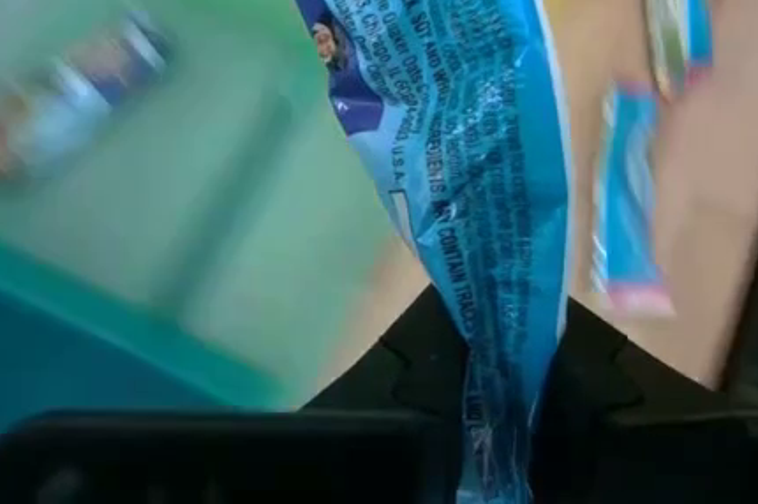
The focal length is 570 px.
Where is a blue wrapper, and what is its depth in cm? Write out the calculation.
Pixel: (626, 274)
Opposite edges: (618, 87), (634, 312)
Size in the image = √((634 - 618)² + (312 - 87)²) = 226 px
Real size ≈ 13.1 cm
Distance from the camera = focal length × real size / size in the image = 570 × 13.1 / 226 = 33.0 cm
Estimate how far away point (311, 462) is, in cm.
3.6
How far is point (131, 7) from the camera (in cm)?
34.5
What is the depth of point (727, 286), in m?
0.336
